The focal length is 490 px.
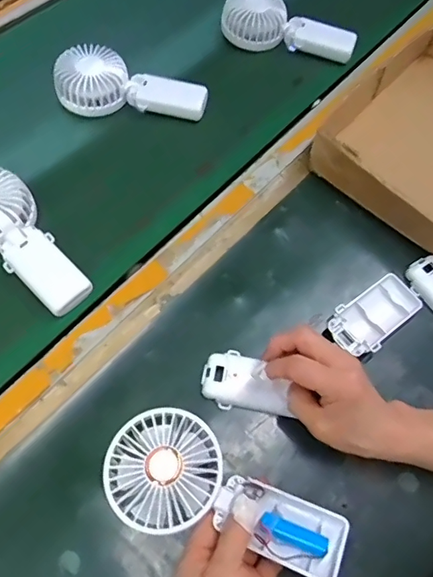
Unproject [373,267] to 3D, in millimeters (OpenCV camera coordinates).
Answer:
(168, -23, 517)

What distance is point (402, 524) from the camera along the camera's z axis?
40.7 cm

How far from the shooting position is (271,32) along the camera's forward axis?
0.647 meters

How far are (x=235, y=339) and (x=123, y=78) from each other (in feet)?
1.155

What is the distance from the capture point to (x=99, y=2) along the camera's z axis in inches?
26.73

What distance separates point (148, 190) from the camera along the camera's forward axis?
0.625m

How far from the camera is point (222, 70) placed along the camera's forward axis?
67.3 cm

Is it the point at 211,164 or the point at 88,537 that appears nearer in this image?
the point at 88,537

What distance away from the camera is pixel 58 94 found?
57.8cm

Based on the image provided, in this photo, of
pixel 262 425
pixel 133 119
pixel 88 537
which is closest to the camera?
pixel 88 537

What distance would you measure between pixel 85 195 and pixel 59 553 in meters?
0.384

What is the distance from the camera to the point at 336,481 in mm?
422

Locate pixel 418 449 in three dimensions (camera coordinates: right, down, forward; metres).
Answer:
(0.157, 0.125, 0.385)

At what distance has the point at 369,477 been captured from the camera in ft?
1.392

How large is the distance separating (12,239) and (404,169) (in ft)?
2.103

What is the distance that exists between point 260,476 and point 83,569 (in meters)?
0.150

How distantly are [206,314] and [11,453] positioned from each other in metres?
0.202

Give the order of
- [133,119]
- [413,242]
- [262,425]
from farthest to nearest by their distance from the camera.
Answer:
[133,119], [413,242], [262,425]

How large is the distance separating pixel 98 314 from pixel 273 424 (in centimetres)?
19.0

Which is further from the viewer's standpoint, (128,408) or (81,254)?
(81,254)

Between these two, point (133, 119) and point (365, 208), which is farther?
point (133, 119)

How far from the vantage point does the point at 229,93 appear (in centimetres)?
68.6

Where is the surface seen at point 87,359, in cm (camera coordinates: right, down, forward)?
(-11.6, 6.3, 45.0)
